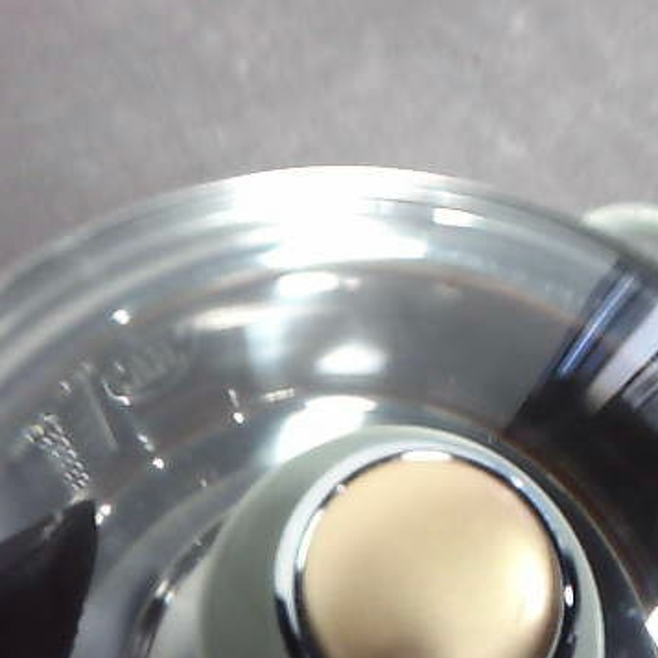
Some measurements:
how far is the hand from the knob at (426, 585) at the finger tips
0.012 meters
